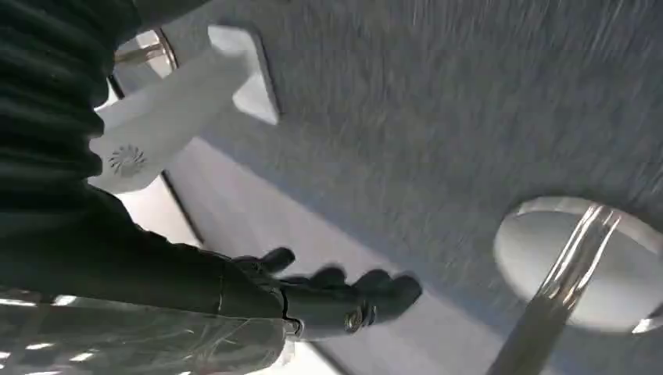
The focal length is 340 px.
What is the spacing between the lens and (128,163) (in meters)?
0.908
